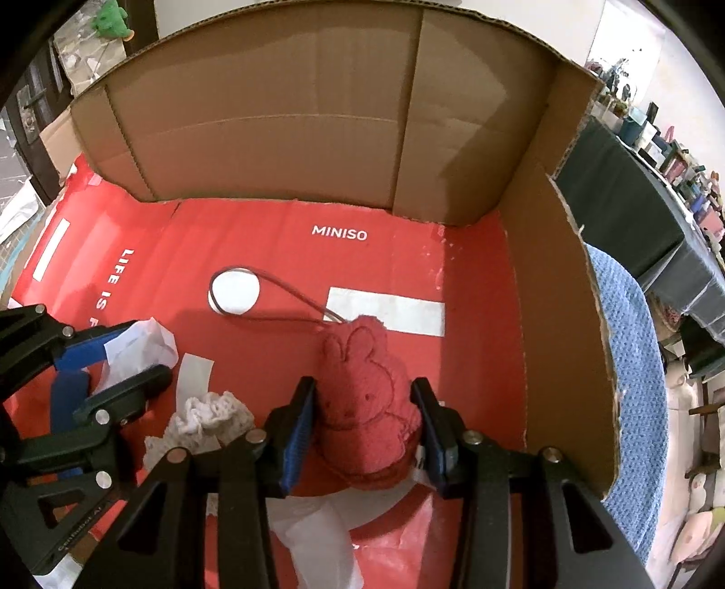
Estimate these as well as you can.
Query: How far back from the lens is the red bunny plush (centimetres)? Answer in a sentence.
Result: The estimated depth of the red bunny plush from the camera is 9.2 cm.
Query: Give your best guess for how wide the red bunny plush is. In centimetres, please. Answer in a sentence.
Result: The span of the red bunny plush from edge to edge is 3.6 cm.
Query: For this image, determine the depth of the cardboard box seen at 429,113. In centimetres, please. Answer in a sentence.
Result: The range from the camera to the cardboard box seen at 429,113 is 11.0 cm.
